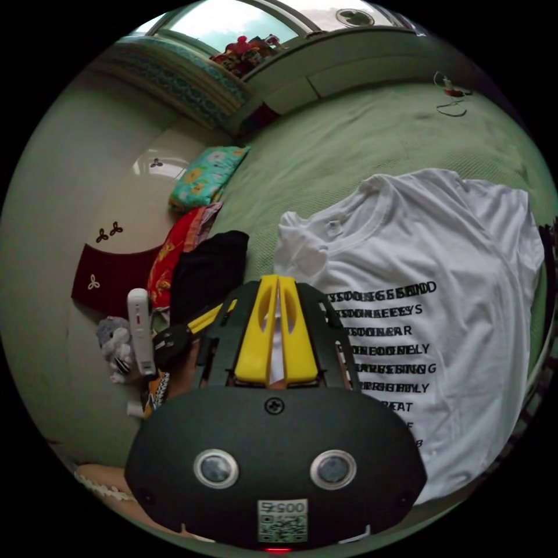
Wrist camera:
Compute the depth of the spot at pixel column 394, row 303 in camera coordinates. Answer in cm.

About 19.2 cm

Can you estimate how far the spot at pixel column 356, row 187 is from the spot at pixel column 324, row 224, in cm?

About 11.6 cm

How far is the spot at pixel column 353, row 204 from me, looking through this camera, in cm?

About 26.3 cm

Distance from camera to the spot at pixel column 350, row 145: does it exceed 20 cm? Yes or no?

Yes

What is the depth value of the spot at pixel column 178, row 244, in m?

About 0.663 m

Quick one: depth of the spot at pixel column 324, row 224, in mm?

About 291 mm

